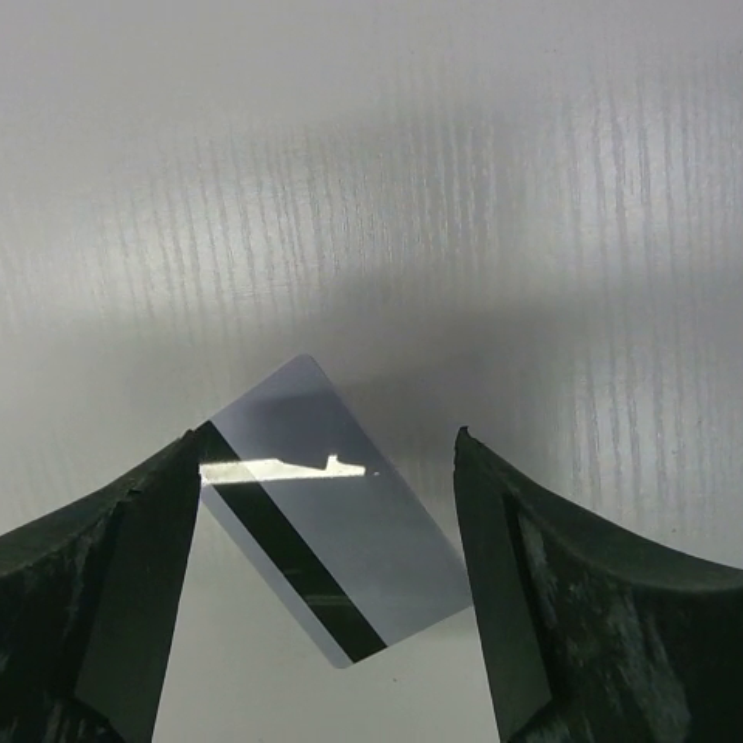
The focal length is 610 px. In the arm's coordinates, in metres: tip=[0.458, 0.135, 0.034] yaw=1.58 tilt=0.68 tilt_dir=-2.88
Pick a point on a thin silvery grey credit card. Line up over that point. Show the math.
Thin silvery grey credit card: pixel (316, 506)
Where the gripper would land: (340, 432)
Gap right in the picture ≈ -0.008 m
Gap up in the picture ≈ -0.023 m
Picture right, in the arm's axes = (cos(yaw), sin(yaw)) = (cos(1.58), sin(1.58)) = (-0.009, 1.000)
Picture up, in the arm's axes = (-sin(yaw), cos(yaw)) = (-1.000, -0.009)
Move = gap right × picture right + gap up × picture up = -0.008 × (-0.009, 1.000) + (-0.023) × (-1.000, -0.009) = (0.023, -0.008) m
New position = tip + move = (0.458, 0.135) + (0.023, -0.008) = (0.481, 0.127) m
Length of the move = √(0.023² + (-0.008)²) = 0.024 m
Lined up before moving (within 0.02 m)? 0.024 ≥ 0.02, so no
